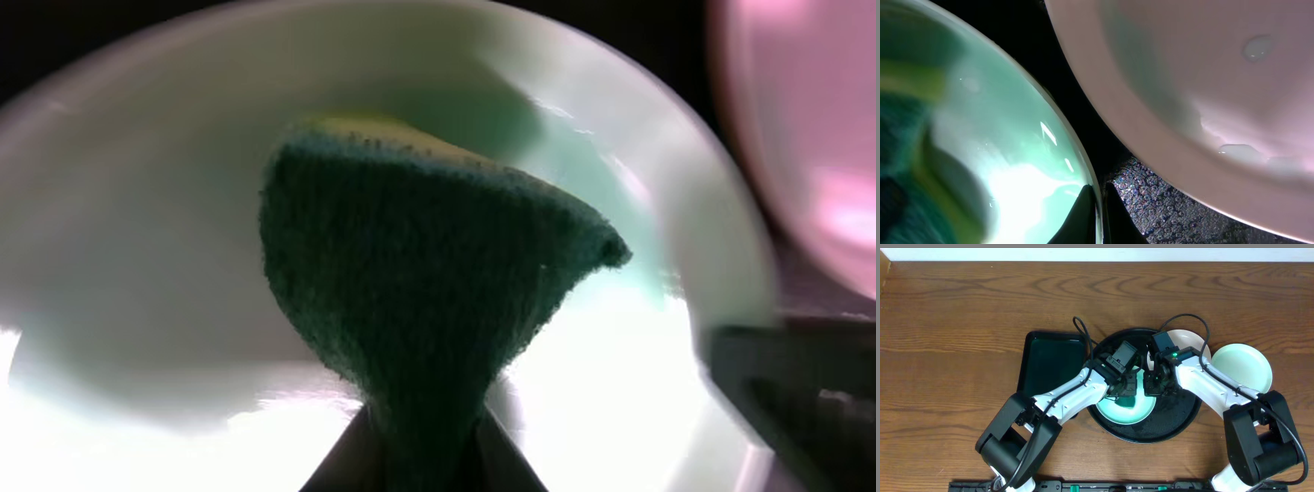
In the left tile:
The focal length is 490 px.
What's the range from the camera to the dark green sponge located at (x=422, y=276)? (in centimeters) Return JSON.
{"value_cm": 7.5}
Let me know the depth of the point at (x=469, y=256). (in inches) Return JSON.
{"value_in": 3.0}
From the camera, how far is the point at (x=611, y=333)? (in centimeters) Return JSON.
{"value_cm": 12.6}
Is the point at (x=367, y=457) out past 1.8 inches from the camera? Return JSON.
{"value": true}
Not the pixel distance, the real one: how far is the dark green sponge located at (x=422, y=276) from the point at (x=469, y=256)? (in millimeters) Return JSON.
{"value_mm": 8}
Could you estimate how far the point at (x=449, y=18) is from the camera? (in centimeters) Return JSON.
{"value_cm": 8.9}
